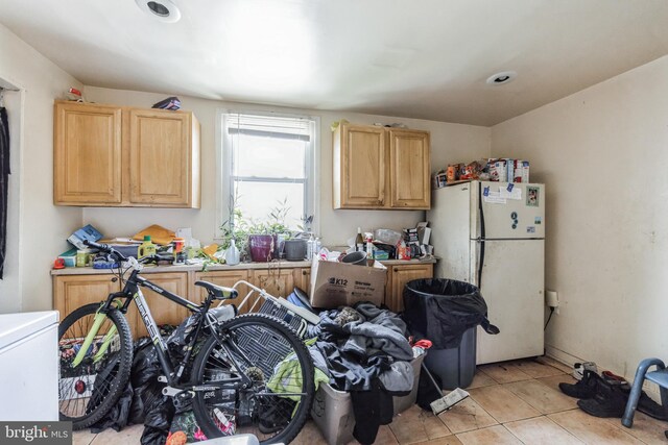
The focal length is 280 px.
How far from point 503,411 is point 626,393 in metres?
0.93

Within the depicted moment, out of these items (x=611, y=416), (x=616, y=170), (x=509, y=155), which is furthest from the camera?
(x=509, y=155)

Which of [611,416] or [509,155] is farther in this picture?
[509,155]

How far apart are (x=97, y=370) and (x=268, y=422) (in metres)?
1.22

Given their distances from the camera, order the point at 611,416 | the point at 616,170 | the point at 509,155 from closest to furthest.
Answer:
the point at 611,416 < the point at 616,170 < the point at 509,155

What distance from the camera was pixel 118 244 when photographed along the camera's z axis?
2307 mm

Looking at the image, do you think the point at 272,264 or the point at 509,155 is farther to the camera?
the point at 509,155

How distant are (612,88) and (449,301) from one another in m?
2.21

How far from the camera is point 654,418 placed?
6.12ft

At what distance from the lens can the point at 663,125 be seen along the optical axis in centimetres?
199

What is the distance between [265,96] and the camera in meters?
2.65

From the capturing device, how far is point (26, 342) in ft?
3.51

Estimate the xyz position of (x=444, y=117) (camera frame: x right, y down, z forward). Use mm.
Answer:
(1264, -1210, 3213)

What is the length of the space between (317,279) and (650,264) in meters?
2.47

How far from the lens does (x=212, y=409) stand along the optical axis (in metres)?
1.70

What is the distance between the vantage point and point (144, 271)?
219 centimetres

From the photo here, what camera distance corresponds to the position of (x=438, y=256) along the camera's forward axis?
9.53 feet

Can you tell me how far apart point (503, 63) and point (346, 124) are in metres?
1.35

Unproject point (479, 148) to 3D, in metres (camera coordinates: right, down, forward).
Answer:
(1.82, -0.93, 3.50)

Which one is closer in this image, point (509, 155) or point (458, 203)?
point (458, 203)

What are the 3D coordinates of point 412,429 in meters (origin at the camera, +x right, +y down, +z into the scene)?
(0.50, 1.31, 1.76)

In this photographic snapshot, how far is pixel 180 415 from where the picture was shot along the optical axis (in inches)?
67.2

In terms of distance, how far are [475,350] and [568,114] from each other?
2328 mm
